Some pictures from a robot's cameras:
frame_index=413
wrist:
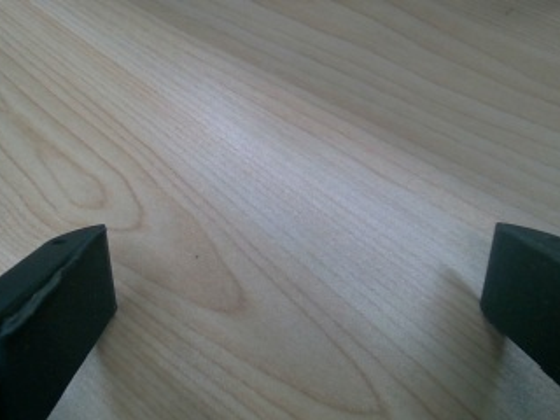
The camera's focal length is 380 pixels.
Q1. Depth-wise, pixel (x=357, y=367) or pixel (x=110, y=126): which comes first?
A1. pixel (x=357, y=367)

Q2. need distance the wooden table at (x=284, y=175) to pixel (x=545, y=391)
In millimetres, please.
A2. around 104mm

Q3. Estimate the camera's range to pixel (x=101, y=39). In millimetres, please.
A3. around 175mm

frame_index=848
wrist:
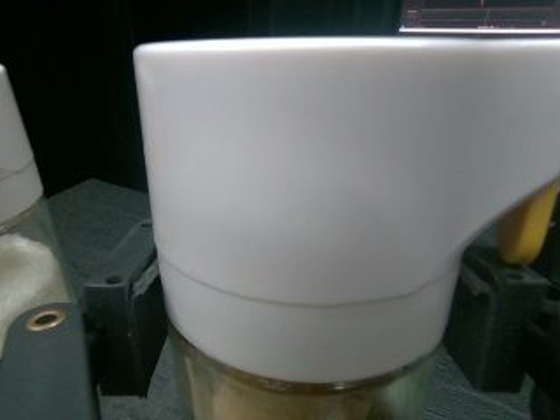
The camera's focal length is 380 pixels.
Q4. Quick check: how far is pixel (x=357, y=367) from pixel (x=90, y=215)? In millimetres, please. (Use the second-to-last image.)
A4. around 103mm

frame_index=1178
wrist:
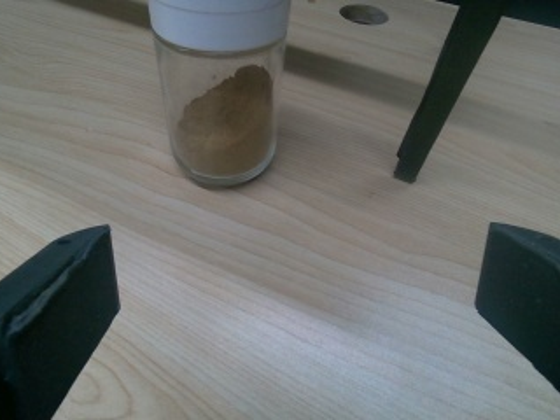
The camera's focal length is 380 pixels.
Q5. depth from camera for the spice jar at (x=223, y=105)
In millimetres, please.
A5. around 168mm

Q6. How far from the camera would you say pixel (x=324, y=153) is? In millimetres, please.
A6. around 242mm

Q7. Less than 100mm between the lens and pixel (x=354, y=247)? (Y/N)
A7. N

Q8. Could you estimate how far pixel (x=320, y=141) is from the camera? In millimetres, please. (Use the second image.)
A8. around 46mm

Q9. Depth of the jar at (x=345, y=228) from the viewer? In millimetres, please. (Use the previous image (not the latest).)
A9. around 51mm

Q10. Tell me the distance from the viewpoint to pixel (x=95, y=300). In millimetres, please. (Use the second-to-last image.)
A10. around 66mm

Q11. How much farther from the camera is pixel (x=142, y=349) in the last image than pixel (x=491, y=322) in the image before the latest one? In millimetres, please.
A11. 78mm

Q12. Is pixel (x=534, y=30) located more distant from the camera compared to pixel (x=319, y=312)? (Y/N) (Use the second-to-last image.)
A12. Y

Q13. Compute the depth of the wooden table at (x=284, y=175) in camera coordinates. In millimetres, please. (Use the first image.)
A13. around 144mm

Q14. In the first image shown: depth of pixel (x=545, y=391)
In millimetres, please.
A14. around 113mm

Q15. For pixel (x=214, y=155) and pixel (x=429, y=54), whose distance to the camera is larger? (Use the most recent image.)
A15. pixel (x=429, y=54)

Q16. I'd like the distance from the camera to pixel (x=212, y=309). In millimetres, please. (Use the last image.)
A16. around 164mm

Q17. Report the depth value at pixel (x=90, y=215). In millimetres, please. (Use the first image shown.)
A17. around 132mm

